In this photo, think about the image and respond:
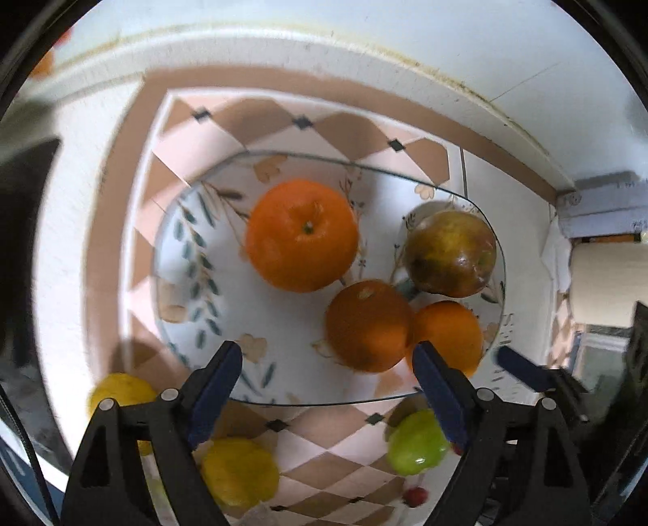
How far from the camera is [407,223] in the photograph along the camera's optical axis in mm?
182

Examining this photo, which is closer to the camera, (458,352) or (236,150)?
(458,352)

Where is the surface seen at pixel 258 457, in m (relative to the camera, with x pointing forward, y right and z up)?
(0.131, -0.045, -0.125)

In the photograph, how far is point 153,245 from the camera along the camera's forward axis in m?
0.14

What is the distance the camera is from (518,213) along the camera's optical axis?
0.24 meters

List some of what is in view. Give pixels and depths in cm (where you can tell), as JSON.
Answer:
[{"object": "small red fruit", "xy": [414, 495]}, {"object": "checked tablecloth", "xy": [332, 457], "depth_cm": 17.8}, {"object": "box", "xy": [602, 206]}, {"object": "green apple", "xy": [417, 443], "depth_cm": 15.3}, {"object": "red-green apple", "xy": [450, 252], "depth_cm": 13.4}]

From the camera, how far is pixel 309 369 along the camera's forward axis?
0.530 ft

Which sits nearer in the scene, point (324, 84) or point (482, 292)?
point (324, 84)

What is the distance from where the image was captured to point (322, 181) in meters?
0.15

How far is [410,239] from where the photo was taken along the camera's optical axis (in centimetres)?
15.6

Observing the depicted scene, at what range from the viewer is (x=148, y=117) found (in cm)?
13.7

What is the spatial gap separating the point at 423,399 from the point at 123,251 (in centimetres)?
28.3

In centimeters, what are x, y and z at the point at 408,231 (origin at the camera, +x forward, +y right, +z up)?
(18.3, 6.4, 3.4)

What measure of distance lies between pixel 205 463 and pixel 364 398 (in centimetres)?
12.7

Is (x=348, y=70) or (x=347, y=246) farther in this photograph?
(x=348, y=70)

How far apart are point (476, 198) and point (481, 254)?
4.76 inches

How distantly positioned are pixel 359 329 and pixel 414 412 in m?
0.14

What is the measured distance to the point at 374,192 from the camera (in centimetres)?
16.7
